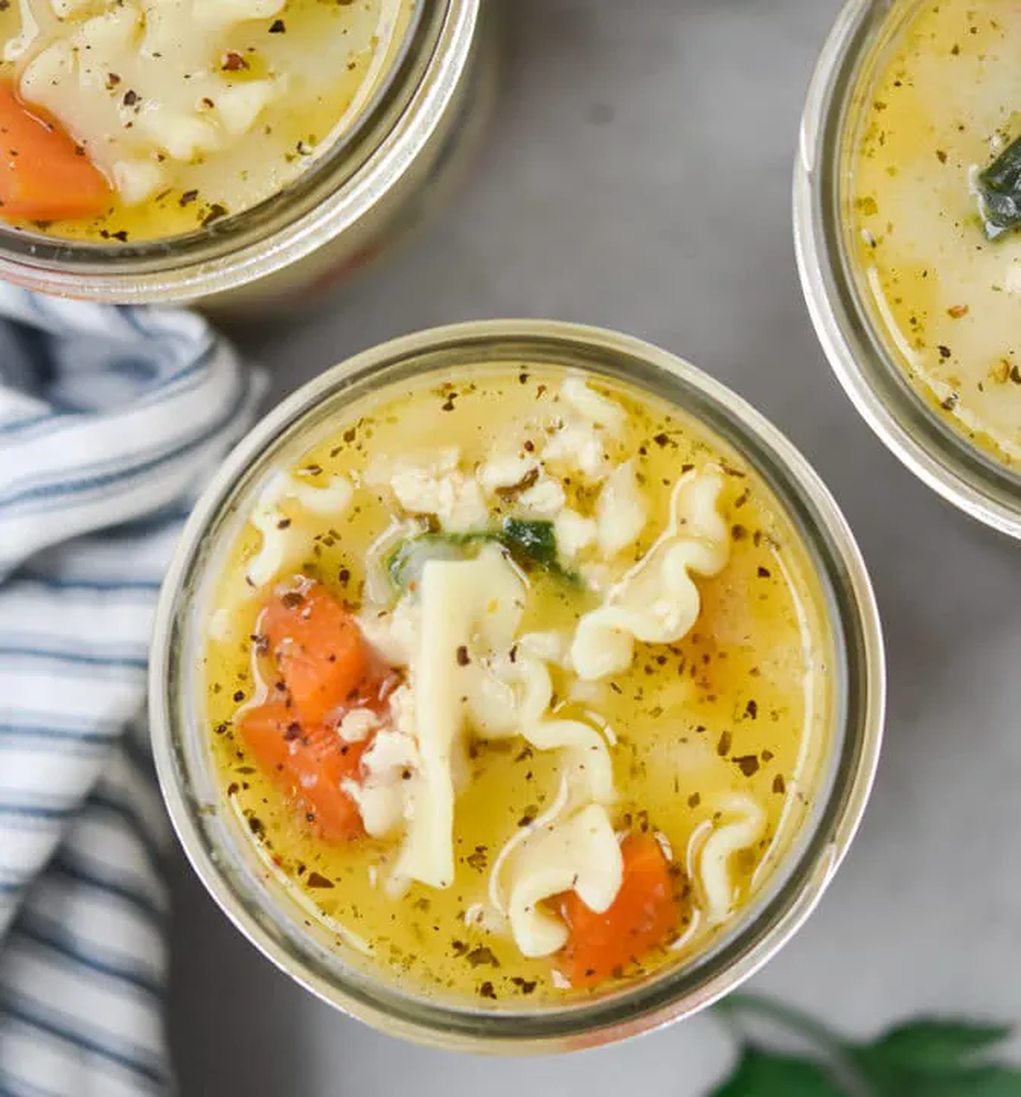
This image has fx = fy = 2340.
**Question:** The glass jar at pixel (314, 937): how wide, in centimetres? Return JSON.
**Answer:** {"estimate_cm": 10.6}

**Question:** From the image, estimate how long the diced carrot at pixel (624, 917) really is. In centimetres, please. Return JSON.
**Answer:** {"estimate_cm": 2.2}

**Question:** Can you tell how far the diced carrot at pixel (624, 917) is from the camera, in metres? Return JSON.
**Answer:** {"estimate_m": 0.326}

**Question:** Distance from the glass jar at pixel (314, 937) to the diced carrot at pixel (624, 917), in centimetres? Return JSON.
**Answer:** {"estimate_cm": 4.6}

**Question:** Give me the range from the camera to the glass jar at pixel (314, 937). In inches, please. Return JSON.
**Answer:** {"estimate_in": 13.4}

